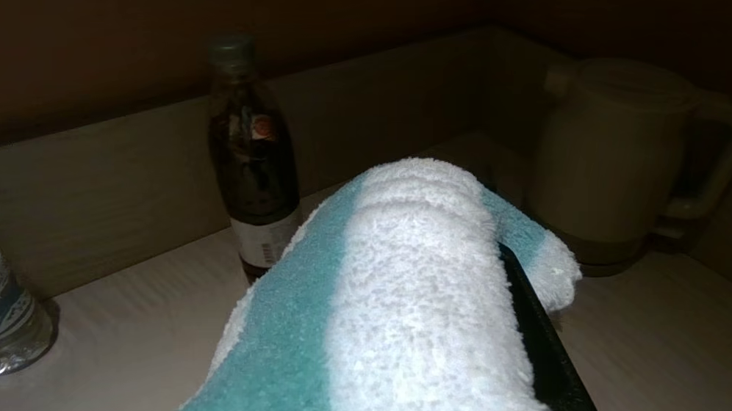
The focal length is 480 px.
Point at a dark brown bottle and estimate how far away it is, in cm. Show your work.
Location: (253, 158)
Edges: (212, 163), (292, 142)
Size in the image = √((292 − 212)² + (163 − 142)²) = 83 px
Real size ≈ 6.3 cm
Distance = focal length × real size / size in the image = 480 × 6.3 / 83 = 36.4 cm
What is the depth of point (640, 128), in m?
0.40
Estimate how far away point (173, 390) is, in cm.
38.6
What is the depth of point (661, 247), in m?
0.54
